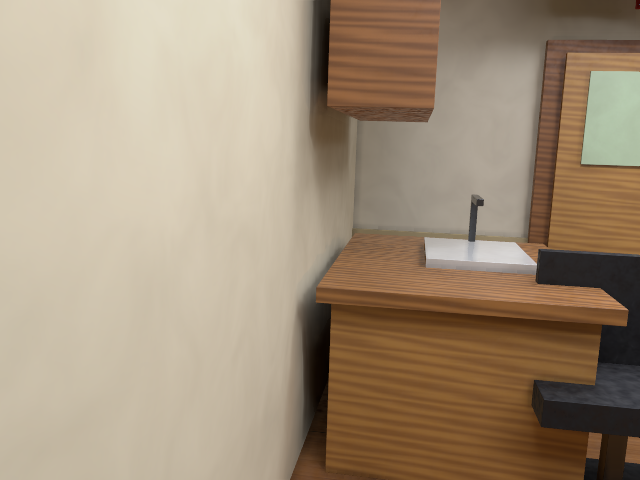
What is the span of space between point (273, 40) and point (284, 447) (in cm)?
166.6

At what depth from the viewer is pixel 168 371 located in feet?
3.94

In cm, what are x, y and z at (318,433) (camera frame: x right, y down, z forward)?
(-0.8, 104.3, 307.5)

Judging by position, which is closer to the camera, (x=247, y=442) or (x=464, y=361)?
(x=247, y=442)

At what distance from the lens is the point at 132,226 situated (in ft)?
3.31

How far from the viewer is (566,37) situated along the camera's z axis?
168.69 inches

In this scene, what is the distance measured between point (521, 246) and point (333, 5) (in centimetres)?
211.0

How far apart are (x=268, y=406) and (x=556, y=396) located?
1168 mm

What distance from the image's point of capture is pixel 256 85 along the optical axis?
1.72 metres

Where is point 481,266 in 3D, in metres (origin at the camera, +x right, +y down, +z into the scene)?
(0.830, 0.136, 2.933)

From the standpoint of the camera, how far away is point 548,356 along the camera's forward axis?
2453 millimetres

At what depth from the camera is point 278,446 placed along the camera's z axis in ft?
7.70

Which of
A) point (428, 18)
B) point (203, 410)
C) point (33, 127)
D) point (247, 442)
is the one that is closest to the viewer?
point (33, 127)

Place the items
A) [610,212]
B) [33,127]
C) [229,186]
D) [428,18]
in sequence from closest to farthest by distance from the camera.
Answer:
[33,127], [229,186], [428,18], [610,212]

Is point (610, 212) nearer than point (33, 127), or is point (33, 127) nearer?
point (33, 127)

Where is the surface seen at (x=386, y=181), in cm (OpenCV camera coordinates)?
(54.5, -48.0, 467.8)

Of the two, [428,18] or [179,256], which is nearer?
[179,256]

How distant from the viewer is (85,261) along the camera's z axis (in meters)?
0.87

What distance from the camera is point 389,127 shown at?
4.60 m

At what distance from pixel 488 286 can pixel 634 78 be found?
8.206ft

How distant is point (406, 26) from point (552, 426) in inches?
67.94

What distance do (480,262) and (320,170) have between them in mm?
952

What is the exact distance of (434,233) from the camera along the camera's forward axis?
4632 millimetres
